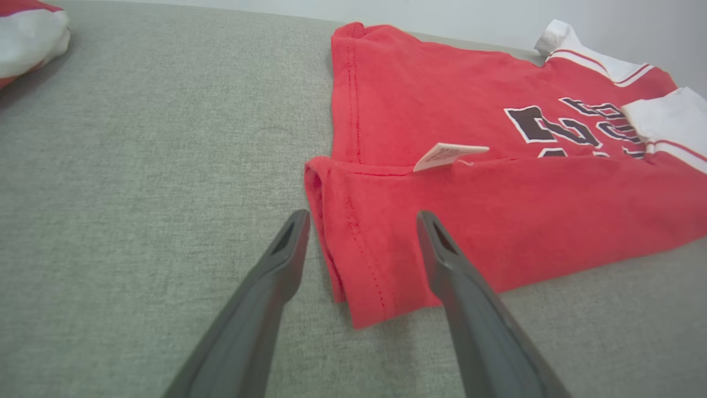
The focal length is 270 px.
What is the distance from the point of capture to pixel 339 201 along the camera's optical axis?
0.440 ft

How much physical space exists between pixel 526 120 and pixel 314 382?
237 millimetres

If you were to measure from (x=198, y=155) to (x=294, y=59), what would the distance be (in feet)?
0.408

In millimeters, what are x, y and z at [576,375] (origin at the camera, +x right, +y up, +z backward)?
(106, -78, -120)

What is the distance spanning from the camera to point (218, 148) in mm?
147

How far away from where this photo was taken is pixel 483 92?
0.745ft

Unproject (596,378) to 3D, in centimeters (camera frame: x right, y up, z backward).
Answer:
(11.7, -8.1, -12.1)

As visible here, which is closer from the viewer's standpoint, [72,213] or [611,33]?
[72,213]

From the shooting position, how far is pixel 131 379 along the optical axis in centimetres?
9.1

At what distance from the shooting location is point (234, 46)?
21.7 cm

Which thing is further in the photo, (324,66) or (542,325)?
(324,66)

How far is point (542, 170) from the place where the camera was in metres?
0.171

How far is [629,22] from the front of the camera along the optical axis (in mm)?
542

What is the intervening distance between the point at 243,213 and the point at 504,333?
0.375 ft

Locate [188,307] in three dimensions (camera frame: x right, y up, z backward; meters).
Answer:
(-0.066, -0.039, -0.105)

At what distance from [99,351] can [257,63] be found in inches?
7.82

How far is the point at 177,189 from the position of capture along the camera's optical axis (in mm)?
129

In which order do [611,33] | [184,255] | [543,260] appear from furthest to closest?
[611,33] > [543,260] > [184,255]

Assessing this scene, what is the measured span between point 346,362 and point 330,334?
1.2 centimetres

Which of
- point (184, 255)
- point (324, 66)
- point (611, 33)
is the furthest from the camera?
point (611, 33)

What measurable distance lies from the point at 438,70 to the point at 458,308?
0.226m

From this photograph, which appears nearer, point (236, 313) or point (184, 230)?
point (236, 313)

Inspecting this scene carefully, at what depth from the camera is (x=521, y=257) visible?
0.142 metres
